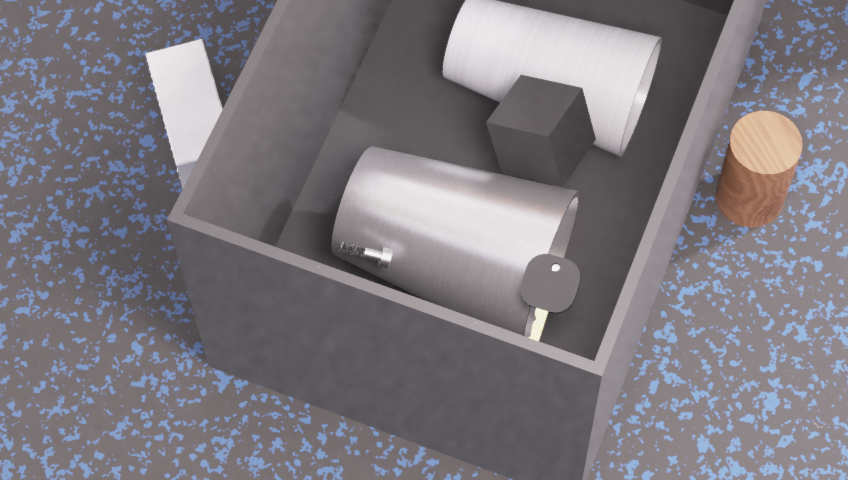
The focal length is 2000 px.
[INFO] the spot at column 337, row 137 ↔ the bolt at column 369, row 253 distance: 0.12 metres
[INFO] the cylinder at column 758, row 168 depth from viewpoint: 1.00 metres
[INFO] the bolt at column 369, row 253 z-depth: 0.97 metres
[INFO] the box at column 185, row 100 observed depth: 1.05 metres
